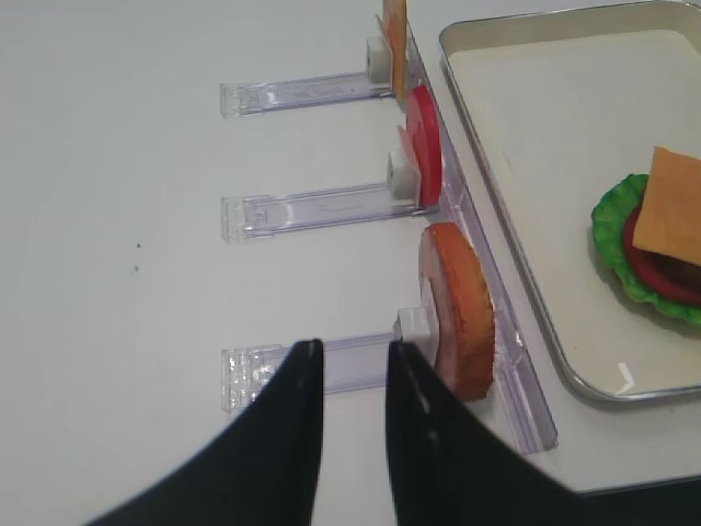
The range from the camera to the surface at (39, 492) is 29.9 cm.
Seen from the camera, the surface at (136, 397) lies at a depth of 32.5 cm.
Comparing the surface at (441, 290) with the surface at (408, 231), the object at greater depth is the surface at (408, 231).
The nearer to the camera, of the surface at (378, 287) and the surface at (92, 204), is the surface at (378, 287).
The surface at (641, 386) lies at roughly 30.3 cm from the camera.
